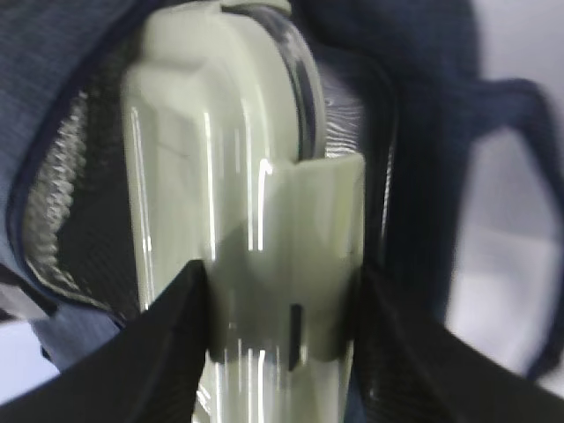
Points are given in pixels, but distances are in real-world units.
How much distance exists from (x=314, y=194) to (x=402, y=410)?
0.134ft

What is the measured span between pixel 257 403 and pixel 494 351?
0.228 meters

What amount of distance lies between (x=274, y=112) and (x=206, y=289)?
0.156 feet

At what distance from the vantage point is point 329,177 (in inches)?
3.40

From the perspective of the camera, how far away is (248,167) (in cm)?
8.7

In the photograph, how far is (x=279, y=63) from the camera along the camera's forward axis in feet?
0.282

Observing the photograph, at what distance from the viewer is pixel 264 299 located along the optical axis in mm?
94

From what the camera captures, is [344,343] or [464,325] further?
[464,325]

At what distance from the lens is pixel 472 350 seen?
0.076 meters

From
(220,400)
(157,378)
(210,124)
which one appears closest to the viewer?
(157,378)

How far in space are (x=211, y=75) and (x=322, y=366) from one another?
0.070 m

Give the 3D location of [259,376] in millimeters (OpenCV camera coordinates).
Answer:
(-6, 42, 101)

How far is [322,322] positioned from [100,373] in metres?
0.046

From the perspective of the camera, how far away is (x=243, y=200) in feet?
0.294

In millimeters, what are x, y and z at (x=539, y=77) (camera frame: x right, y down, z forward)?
(127, -58, 216)

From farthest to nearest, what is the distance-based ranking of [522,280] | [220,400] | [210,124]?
[522,280]
[220,400]
[210,124]

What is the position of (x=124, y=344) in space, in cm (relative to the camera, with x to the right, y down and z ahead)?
(-2.9, 2.7, 7.9)

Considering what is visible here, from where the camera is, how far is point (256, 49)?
87mm

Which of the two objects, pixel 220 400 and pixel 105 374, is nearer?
pixel 105 374

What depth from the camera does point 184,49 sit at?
0.105m

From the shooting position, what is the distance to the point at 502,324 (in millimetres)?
270

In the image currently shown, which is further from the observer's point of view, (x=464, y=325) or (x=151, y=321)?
(x=464, y=325)
